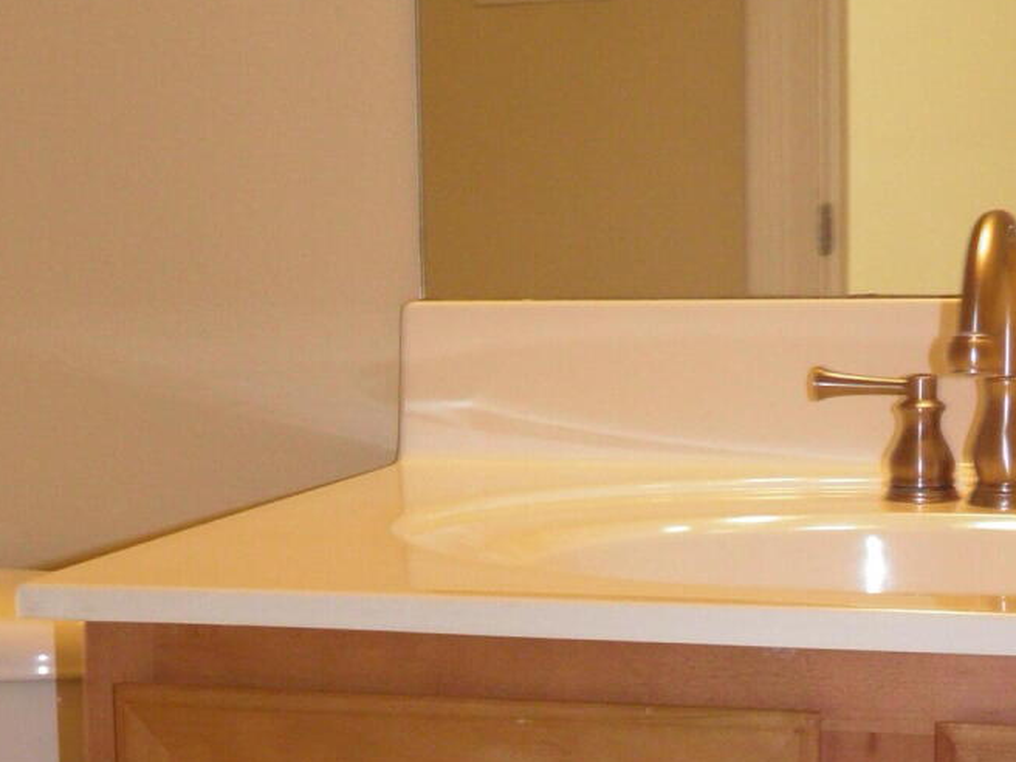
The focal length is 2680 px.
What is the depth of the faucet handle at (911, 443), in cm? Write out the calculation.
Opposite edges: (810, 398), (941, 399)
Physical size ≈ 7.3 cm
Size in the image = √((941 - 810)² + (399 - 398)²) = 131 px
Distance = focal length · physical size / size in the image = 2680 · 7.3 / 131 = 149.3 cm
